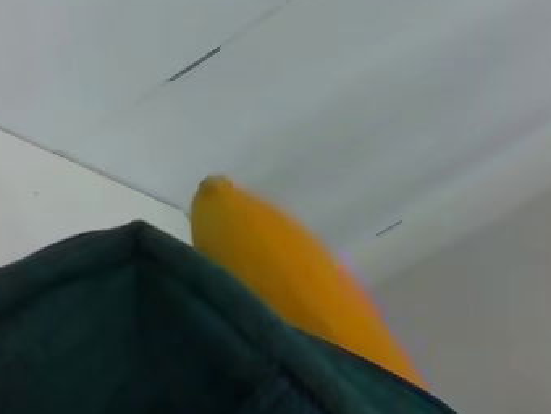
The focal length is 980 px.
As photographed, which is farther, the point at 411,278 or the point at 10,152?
the point at 411,278

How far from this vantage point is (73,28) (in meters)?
0.576

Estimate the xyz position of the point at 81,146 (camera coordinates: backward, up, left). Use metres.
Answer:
(-0.718, 0.045, 0.143)

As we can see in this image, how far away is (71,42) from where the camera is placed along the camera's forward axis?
1.935 feet

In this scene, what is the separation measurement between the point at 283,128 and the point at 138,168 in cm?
13.9

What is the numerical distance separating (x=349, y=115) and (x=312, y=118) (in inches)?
2.03

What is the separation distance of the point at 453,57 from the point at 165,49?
33.7 centimetres

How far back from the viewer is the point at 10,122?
2.098 feet

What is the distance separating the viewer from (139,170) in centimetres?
80.4

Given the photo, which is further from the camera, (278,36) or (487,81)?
(487,81)

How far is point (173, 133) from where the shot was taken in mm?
769

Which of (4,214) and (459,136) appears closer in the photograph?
(4,214)

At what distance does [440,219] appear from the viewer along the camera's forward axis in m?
1.435

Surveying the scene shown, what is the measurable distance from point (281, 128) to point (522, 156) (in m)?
0.565

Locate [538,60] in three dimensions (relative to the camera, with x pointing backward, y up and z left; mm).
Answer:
(-1003, 147, -263)

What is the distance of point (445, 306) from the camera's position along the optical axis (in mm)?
1609

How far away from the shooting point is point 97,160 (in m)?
0.751

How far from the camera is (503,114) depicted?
3.670ft

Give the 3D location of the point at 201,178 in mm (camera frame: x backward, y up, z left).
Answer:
(-878, 25, 67)

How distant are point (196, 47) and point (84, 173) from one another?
14.7 cm

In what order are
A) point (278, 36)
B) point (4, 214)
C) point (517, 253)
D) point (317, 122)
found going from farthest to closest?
point (517, 253), point (317, 122), point (278, 36), point (4, 214)

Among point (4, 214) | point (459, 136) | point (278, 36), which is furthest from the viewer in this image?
point (459, 136)

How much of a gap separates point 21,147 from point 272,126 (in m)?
0.255
